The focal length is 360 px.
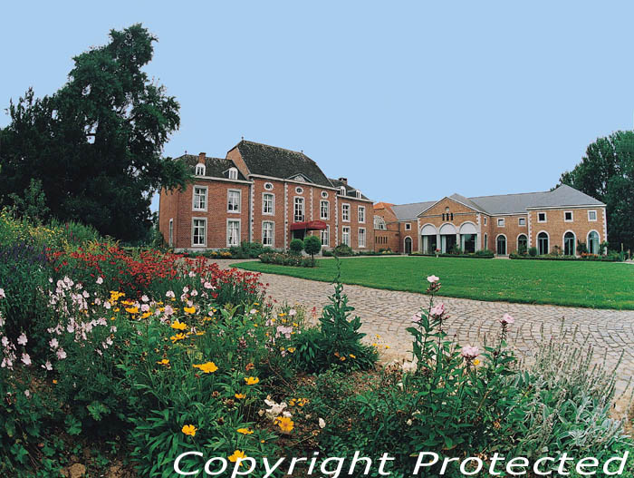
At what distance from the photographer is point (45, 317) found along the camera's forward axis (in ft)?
10.2

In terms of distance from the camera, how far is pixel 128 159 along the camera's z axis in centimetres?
1838

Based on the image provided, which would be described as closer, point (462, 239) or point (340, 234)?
point (340, 234)

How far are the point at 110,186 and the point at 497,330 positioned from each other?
17.4 m

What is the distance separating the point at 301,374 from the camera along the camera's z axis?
10.7ft

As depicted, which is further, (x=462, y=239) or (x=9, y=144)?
(x=462, y=239)

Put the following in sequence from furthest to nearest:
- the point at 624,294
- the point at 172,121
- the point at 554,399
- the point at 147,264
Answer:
1. the point at 172,121
2. the point at 624,294
3. the point at 147,264
4. the point at 554,399

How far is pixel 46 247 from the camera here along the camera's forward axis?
529 cm

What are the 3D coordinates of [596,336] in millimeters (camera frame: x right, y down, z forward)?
(4222, 1478, 5367)

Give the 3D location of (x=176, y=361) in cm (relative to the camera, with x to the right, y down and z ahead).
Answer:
(-97, 84, 244)

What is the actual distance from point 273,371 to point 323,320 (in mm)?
718

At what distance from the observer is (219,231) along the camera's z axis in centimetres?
2989

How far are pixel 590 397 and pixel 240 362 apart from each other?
264 cm

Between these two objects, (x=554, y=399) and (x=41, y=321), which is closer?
(x=554, y=399)

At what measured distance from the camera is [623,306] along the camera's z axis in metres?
7.77

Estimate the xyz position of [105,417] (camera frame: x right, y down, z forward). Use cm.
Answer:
(-142, 120, 239)

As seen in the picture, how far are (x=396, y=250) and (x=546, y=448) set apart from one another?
172 ft

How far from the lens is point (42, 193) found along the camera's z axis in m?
12.4

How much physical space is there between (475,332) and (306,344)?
10.9ft

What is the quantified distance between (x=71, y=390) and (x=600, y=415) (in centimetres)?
360

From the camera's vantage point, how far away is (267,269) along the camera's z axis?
15570 mm

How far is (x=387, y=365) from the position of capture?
342 cm

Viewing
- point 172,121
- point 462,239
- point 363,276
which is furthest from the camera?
point 462,239
